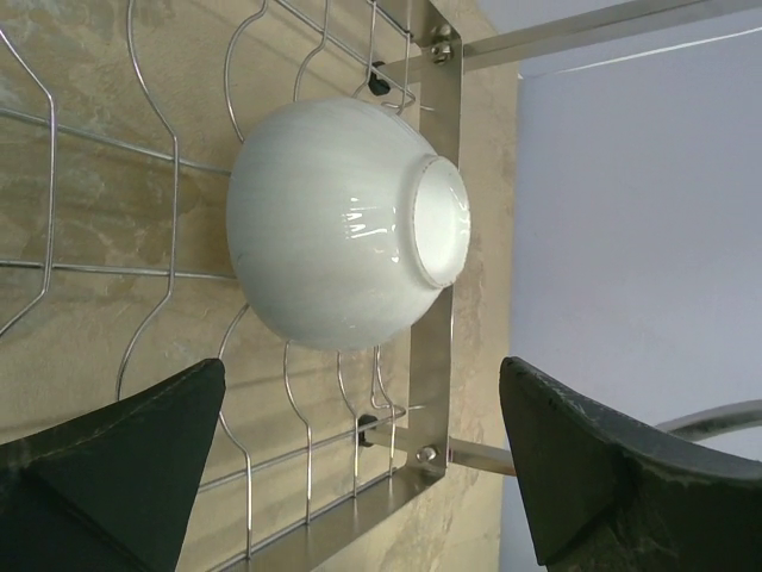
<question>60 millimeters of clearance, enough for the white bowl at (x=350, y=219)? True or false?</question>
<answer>false</answer>
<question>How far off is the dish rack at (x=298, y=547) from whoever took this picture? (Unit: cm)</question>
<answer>roughly 20.6 centimeters</answer>
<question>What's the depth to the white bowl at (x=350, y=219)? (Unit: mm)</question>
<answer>roughly 160 millimeters</answer>
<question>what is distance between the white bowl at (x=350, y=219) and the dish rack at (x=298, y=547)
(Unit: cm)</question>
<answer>roughly 15.0 centimeters</answer>
